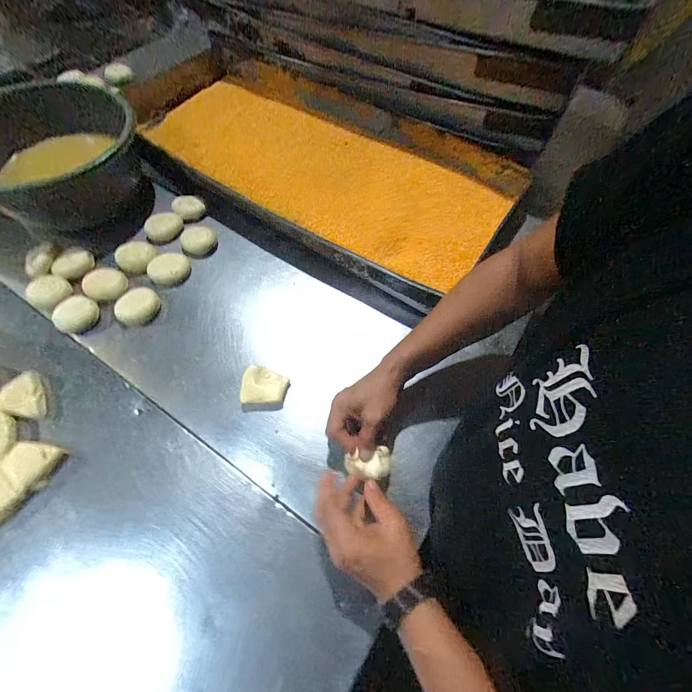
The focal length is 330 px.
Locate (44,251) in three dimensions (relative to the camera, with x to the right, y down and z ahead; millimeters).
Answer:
(-487, -153, 527)

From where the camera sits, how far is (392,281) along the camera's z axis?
511 mm

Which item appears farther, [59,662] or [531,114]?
[531,114]

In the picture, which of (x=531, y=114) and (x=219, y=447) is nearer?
(x=219, y=447)

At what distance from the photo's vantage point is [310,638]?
14.17 inches

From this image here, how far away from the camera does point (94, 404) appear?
46.0cm

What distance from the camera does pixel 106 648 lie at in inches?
13.88

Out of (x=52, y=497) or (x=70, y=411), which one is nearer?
(x=52, y=497)

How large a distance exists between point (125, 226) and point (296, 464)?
482mm

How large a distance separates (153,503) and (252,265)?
1.245 ft

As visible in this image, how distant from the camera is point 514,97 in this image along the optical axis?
569 millimetres

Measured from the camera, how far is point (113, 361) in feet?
1.621

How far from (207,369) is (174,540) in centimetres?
22.1

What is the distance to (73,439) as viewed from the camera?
436 millimetres

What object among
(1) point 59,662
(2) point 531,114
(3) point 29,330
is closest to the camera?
(1) point 59,662

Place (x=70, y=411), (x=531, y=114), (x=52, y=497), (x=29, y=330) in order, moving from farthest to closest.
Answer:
(x=531, y=114), (x=29, y=330), (x=70, y=411), (x=52, y=497)

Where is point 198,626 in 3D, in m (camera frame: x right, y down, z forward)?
(-0.163, 0.311, 0.361)

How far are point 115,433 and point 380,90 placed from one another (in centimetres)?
77.1

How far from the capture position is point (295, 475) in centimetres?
42.9

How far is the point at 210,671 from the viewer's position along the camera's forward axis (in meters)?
0.346

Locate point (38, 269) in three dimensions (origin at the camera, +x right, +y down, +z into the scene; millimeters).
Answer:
(-497, -124, 526)

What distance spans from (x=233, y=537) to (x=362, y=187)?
624 millimetres

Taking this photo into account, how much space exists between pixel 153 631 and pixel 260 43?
101.6 cm
